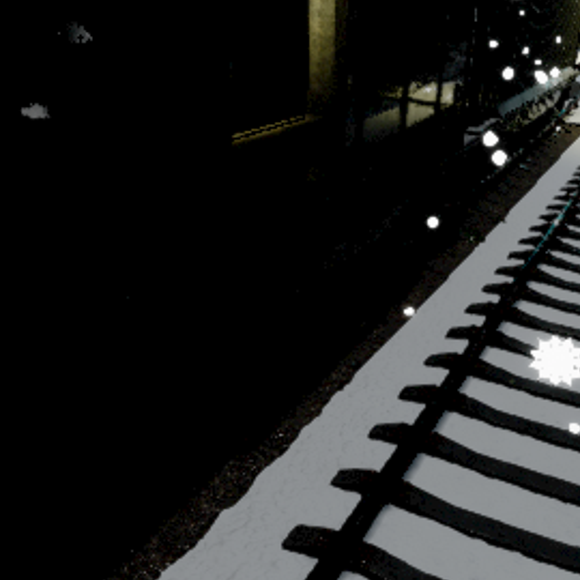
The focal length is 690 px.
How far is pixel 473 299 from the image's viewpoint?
9.39 m

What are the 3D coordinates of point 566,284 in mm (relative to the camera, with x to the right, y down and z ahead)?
(4108, -85, 9680)

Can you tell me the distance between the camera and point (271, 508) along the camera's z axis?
5.92m

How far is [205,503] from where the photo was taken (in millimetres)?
6023

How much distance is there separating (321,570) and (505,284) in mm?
5757

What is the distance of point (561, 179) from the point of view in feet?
50.3

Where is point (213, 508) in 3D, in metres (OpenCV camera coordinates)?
(-0.58, 1.79, 5.99)

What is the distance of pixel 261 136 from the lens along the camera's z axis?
10.6 metres

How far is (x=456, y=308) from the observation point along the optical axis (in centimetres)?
921

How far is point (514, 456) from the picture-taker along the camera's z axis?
6280 millimetres

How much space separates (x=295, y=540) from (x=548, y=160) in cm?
1461

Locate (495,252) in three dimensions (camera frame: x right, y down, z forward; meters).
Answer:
(3.48, -0.64, 11.15)

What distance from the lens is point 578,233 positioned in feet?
38.1

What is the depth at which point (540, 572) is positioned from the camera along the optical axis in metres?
5.08
